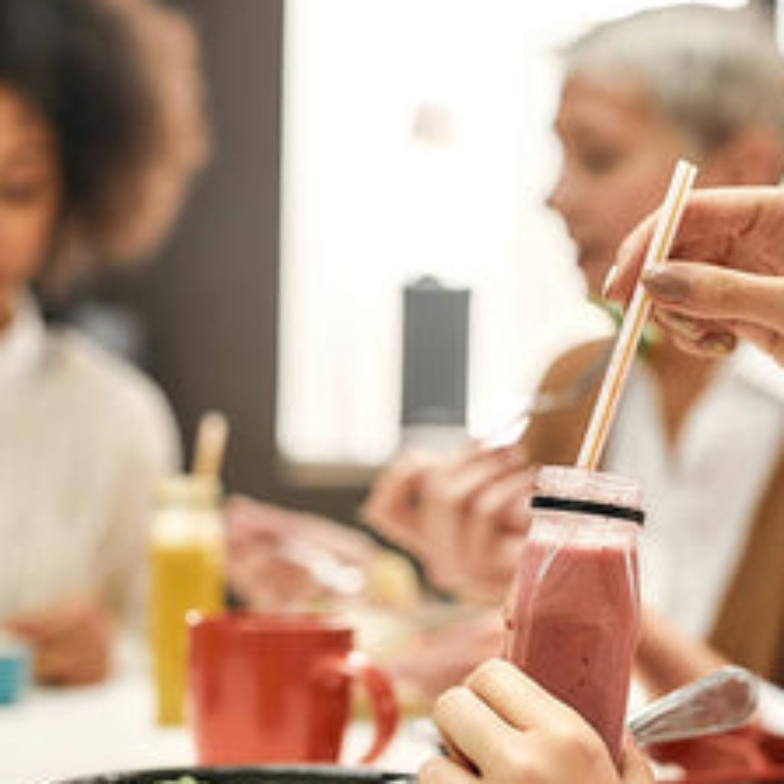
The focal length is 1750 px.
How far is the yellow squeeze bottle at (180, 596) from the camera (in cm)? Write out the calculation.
Opposite edges: (186, 475), (179, 725)
Actual size parallel to the image plane ≈ 27.1 cm
Size in pixels = √((186 − 179)² + (725 − 475)²) = 250 px
Depth = focal length × actual size / size in pixels = 1750 × 27.1 / 250 = 189.7 cm
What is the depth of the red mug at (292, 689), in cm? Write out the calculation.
Opposite edges: (188, 690), (396, 690)
Actual size parallel to the image plane ≈ 16.2 cm
Size in pixels = 396 − 188 = 208 px
Depth = focal length × actual size / size in pixels = 1750 × 16.2 / 208 = 136.3 cm
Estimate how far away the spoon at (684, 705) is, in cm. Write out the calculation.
Opposite edges: (635, 743), (759, 684)
Actual size parallel to the image plane ≈ 8.5 cm
Size in pixels = √((759 − 635)² + (743 − 684)²) = 137 px
Depth = focal length × actual size / size in pixels = 1750 × 8.5 / 137 = 108.6 cm
